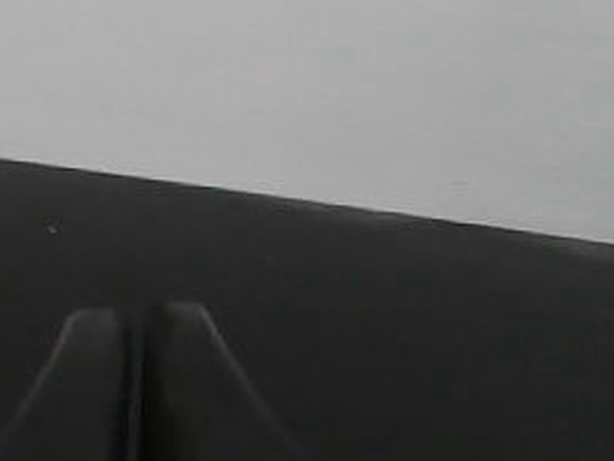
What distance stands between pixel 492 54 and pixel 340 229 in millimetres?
178

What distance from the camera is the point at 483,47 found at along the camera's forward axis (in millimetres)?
903

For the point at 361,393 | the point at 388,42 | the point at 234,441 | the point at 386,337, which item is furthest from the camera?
the point at 388,42

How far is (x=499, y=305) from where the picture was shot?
32.68 inches

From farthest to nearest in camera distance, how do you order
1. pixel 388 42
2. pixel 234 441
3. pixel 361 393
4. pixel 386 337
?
pixel 388 42, pixel 386 337, pixel 361 393, pixel 234 441

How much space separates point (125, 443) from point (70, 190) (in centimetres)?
80.2

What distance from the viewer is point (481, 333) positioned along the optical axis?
0.79m

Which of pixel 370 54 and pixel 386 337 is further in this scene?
pixel 370 54

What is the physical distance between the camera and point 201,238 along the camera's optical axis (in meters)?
0.84

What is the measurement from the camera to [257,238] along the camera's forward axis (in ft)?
2.83

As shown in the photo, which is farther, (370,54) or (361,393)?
(370,54)

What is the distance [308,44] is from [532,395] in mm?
322

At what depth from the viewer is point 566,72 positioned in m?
0.92

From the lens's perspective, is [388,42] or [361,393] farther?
[388,42]

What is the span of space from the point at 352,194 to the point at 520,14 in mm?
192

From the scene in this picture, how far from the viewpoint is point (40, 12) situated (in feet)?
2.88

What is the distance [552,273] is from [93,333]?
2.661 feet

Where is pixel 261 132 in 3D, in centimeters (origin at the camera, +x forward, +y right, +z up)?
(92.7, -3.5, 7.8)

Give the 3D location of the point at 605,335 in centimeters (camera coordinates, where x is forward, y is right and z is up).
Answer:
(81.7, 19.4, -6.7)

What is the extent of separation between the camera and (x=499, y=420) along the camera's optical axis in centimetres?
68.9

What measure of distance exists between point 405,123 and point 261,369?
1.010 feet

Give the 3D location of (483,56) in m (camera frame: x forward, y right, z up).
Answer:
(0.907, 0.135, 0.135)

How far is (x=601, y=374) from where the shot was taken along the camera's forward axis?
764mm
